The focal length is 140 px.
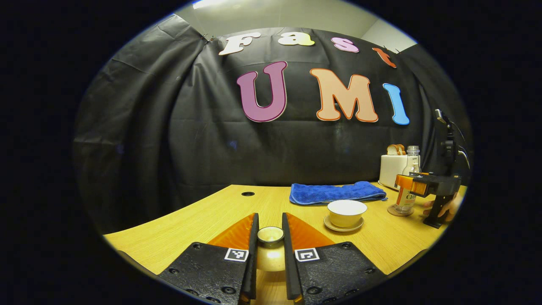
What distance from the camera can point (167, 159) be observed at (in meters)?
0.500

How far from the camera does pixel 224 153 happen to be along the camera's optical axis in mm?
654

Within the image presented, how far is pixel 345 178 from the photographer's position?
1.883ft

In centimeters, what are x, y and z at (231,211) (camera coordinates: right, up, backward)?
(-11.0, -18.1, -33.9)

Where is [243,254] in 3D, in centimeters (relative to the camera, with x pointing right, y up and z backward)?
(-1.7, -7.1, -6.2)

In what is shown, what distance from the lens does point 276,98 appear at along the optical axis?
0.520 m

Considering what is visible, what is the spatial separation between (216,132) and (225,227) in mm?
533

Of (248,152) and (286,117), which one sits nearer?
(286,117)

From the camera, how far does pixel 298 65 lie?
21.35 inches

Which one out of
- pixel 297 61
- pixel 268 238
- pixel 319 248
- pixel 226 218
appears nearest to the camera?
pixel 319 248

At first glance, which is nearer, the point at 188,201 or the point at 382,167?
the point at 382,167

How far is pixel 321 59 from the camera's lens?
20.48 inches

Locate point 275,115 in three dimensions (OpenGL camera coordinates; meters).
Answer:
(0.023, 0.189, -0.552)

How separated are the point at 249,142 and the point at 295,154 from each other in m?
0.228

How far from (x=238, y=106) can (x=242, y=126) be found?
0.123 m

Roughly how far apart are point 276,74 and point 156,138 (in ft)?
1.994

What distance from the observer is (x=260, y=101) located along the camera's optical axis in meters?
0.585

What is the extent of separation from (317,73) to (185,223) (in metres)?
0.796

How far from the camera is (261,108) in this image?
0.583m

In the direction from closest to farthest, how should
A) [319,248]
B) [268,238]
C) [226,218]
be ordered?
[319,248], [268,238], [226,218]

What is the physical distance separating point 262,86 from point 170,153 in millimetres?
562

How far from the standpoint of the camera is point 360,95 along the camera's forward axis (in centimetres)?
49.2

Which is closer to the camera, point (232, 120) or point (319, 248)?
point (319, 248)
